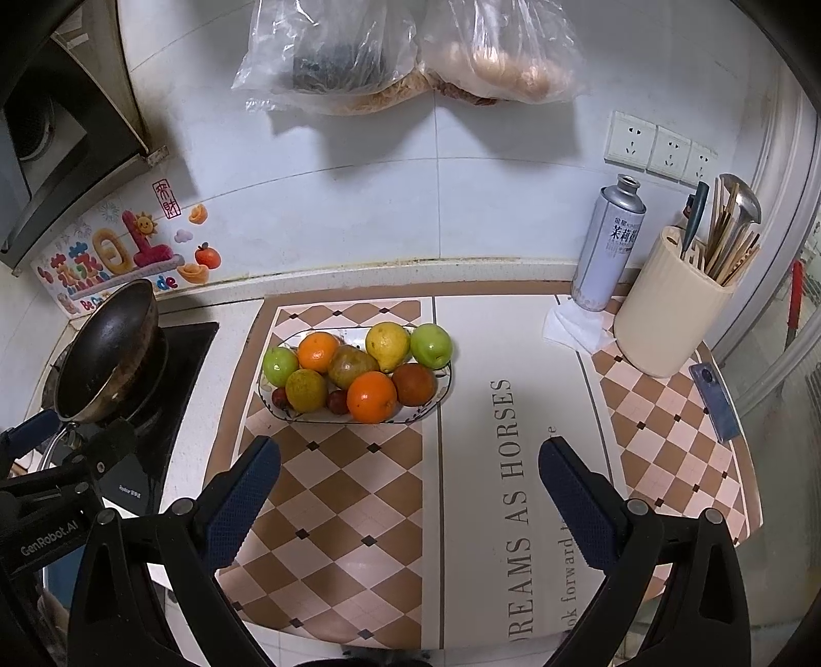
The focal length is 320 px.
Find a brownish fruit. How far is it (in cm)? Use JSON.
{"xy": [414, 380], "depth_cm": 38.0}
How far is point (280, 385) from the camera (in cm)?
41.7
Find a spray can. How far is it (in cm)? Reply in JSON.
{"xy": [620, 209], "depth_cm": 34.8}
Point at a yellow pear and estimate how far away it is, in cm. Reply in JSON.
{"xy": [386, 341], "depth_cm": 41.3}
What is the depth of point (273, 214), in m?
0.459
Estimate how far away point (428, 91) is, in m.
0.308
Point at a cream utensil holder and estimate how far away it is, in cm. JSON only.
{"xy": [673, 302], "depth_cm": 31.4}
